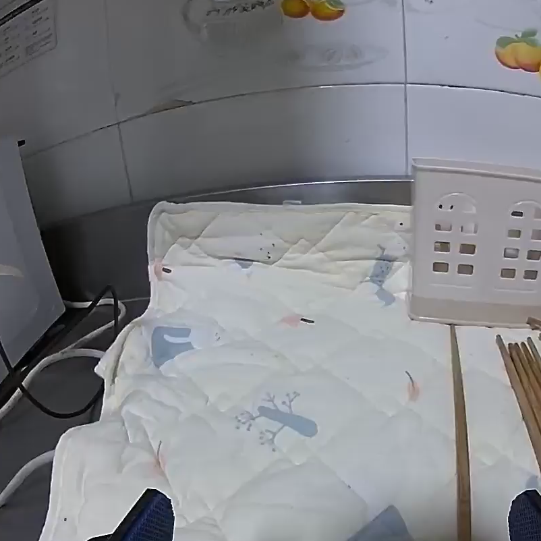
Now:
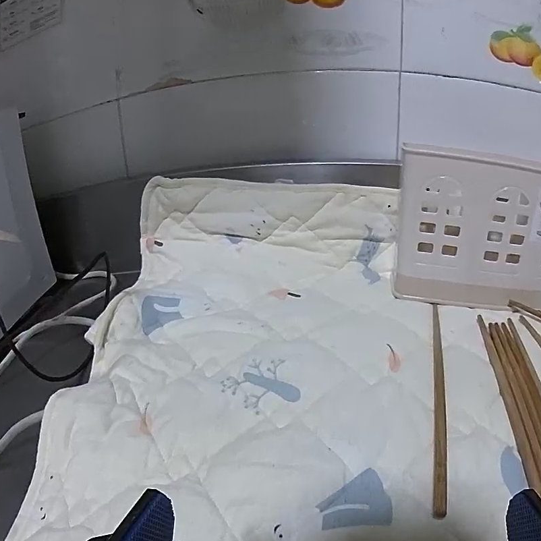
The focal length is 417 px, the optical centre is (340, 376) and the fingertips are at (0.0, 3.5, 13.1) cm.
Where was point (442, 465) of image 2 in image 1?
[466, 500]
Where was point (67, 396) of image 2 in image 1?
[78, 435]
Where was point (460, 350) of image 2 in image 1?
[480, 375]
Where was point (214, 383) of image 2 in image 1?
[228, 419]
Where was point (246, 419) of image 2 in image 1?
[262, 458]
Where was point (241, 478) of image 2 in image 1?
[258, 521]
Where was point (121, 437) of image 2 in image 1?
[135, 478]
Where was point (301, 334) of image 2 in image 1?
[315, 364]
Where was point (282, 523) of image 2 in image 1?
out of view
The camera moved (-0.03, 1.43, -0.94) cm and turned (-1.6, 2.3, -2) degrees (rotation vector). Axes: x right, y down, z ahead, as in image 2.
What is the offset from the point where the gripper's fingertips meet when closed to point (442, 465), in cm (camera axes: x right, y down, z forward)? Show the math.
Match in image 1: (466, 500)
Lens distortion: too large to triangulate
Estimated depth ~ 24.2 cm
Right of the camera ~ 6.1 cm
Down from the camera ~ 5.3 cm
Offset = (right, down, depth) - fingertips = (6.1, 5.3, 24.2) - (0.0, 3.5, 13.1) = (6.1, 1.8, 11.1) cm
If I closed now, would that point be between the fingertips? no
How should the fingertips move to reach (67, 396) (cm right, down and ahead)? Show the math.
Match in image 1: (78, 435)
Lens distortion: too large to triangulate
Estimated depth ~ 24.6 cm
Right of the camera ~ -19.1 cm
Down from the camera ~ 1.4 cm
Offset = (right, down, depth) - fingertips = (-19.1, 1.4, 24.6) - (0.0, 3.5, 13.1) = (-19.1, -2.1, 11.5) cm
If I closed now, would that point be between the fingertips? no
